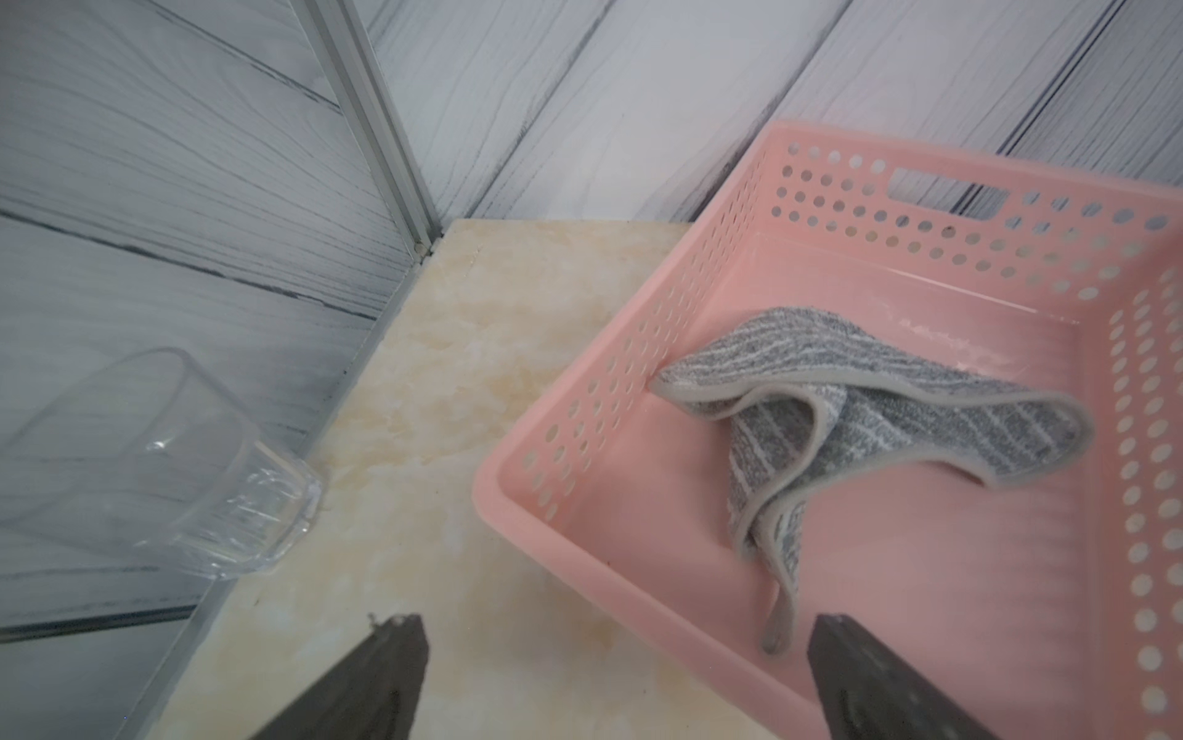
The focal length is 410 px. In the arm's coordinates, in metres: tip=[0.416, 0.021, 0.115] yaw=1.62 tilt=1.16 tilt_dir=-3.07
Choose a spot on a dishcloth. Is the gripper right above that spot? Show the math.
Dishcloth: at (835, 407)
Going straight down, the gripper lands at: (608, 673)
Offset right in the image: about 0.104 m
Offset up in the image: about 0.087 m
Image right, in the arm's axes = (cos(yaw), sin(yaw)) = (cos(1.62), sin(1.62)) = (-0.049, 0.999)
Image up, in the arm's axes = (-sin(yaw), cos(yaw)) = (-0.999, -0.049)
Move = offset right * image right + offset up * image up = 0.104 * (-0.049, 0.999) + 0.087 * (-0.999, -0.049) = (-0.092, 0.100) m
New position = tip + move = (0.416, 0.021) + (-0.092, 0.100) = (0.324, 0.121) m
Length of the move = sqrt((-0.092)^2 + 0.100^2) = 0.136 m
Lined up (within 0.02 m)? 0.136 >= 0.02, so no
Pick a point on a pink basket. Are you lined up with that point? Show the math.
Pink basket: at (1020, 592)
Going straight down, the gripper lands at: (608, 673)
Offset right in the image: about 0.186 m
Offset up in the image: about 0.027 m
Image right, in the arm's axes = (cos(yaw), sin(yaw)) = (cos(1.62), sin(1.62)) = (-0.049, 0.999)
Image up, in the arm's axes = (-sin(yaw), cos(yaw)) = (-0.999, -0.049)
Move = offset right * image right + offset up * image up = 0.186 * (-0.049, 0.999) + 0.027 * (-0.999, -0.049) = (-0.036, 0.184) m
New position = tip + move = (0.416, 0.021) + (-0.036, 0.184) = (0.380, 0.205) m
Length of the move = sqrt((-0.036)^2 + 0.184^2) = 0.187 m
Lined up (within 0.02 m)? 0.187 >= 0.02, so no
